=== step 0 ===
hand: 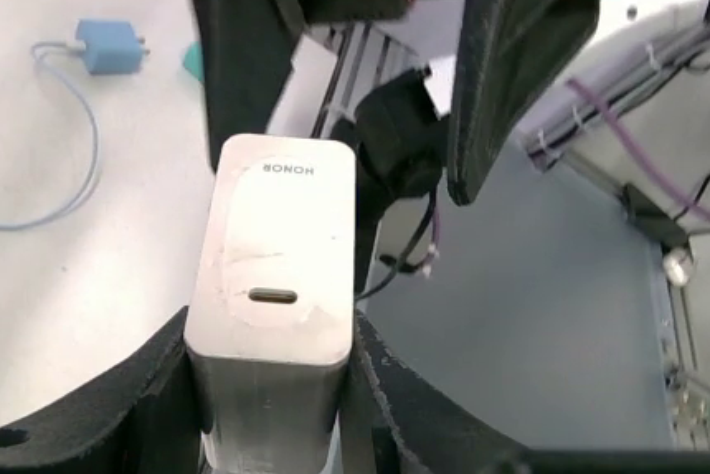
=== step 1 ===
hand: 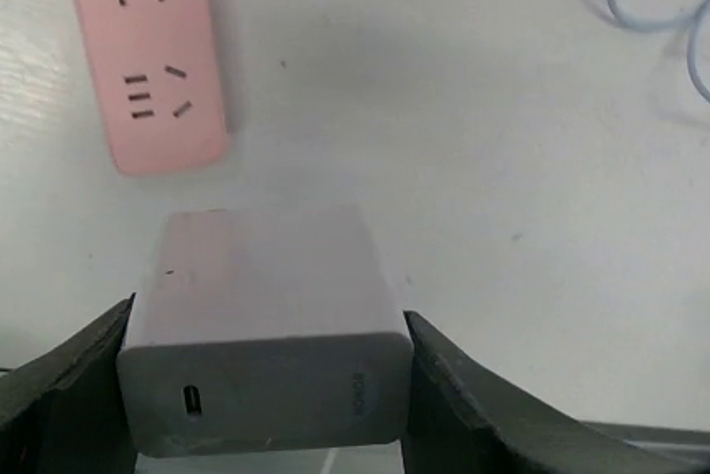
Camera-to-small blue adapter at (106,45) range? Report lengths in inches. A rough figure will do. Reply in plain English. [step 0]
That's 21in.
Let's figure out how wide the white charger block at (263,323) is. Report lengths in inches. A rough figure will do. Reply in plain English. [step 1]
Somewhere near 2in.
